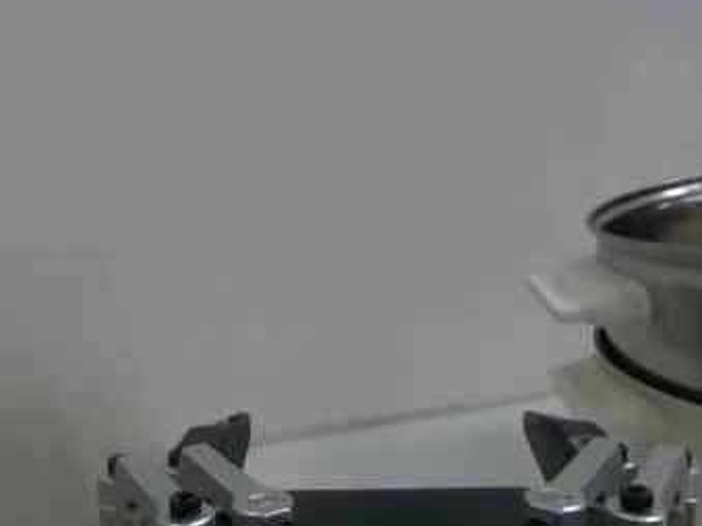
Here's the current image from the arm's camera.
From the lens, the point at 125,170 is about 25.1 inches away.
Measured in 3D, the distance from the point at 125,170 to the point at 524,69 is 15.1 inches.
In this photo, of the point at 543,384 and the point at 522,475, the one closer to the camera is the point at 522,475.
